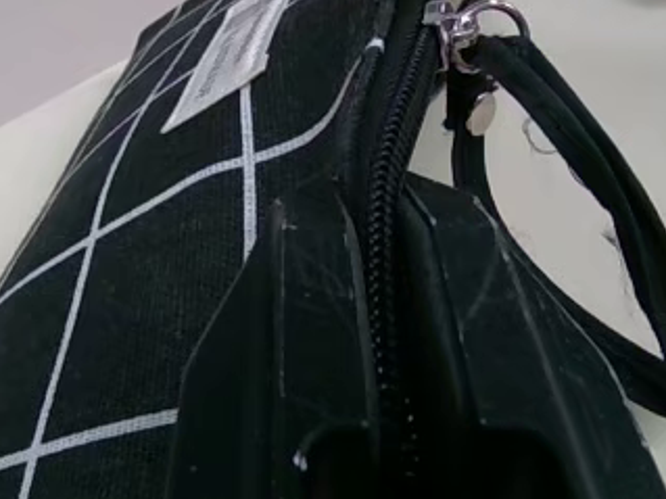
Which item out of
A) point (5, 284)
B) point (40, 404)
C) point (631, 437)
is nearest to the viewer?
point (631, 437)

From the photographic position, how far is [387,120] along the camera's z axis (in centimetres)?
10.3

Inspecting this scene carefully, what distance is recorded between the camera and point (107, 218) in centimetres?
15.2

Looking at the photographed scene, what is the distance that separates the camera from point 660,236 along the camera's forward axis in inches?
5.32

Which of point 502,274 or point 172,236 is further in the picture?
point 172,236

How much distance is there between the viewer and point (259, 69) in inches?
5.97

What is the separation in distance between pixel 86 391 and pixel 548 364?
0.078 meters

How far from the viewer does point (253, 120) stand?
139mm

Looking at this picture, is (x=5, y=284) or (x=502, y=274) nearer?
(x=502, y=274)

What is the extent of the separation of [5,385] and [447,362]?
0.313 feet

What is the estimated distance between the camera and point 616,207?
129 millimetres

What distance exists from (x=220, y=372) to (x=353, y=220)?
2.5 cm

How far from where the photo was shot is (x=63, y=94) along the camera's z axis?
0.985 feet

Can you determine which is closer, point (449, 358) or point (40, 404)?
point (449, 358)

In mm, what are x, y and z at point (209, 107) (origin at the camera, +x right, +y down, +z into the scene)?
(-24, -28, 156)

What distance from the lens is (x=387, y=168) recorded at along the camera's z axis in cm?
9.4

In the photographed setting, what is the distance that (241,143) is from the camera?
0.137 metres

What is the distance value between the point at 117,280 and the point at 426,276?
75 millimetres

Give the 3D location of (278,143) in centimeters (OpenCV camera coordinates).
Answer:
(-0.9, -1.7, 12.8)

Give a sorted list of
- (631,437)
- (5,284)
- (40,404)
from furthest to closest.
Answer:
(5,284), (40,404), (631,437)

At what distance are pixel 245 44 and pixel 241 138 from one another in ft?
0.123

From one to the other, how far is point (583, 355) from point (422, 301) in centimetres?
1.4

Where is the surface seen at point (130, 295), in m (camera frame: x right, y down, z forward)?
(-0.032, 0.007, 0.130)
